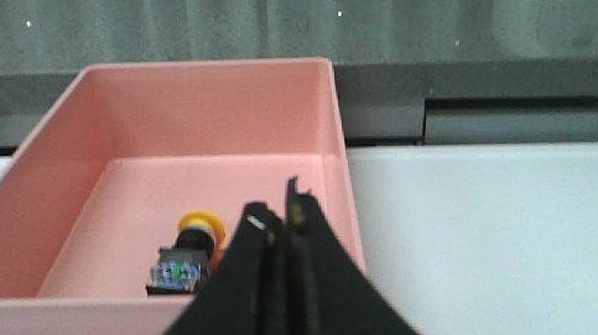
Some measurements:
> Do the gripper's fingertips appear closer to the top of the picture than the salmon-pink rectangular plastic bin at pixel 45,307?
Yes.
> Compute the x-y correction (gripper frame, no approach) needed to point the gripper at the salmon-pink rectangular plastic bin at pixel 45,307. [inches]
The gripper should go 4.6 inches to the left and 5.7 inches down.
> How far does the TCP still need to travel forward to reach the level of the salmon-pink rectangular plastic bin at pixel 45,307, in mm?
It's 149 millimeters.
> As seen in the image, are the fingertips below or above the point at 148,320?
In the image, the fingertips are above the point at 148,320.
